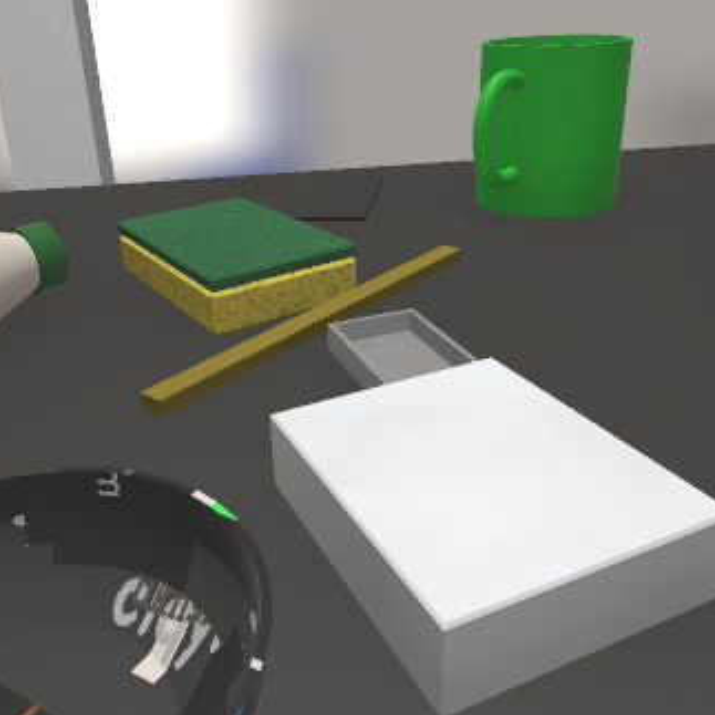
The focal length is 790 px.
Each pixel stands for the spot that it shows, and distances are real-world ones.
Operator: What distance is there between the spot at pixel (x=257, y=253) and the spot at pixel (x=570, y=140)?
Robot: 203 millimeters.
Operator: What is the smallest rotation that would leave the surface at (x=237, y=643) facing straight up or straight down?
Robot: 55 degrees.
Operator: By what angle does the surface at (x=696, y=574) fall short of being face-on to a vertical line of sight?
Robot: 90 degrees.
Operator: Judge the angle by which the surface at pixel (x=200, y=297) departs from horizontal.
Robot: 88 degrees.
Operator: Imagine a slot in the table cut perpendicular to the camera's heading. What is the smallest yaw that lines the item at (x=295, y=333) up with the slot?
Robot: 52 degrees.
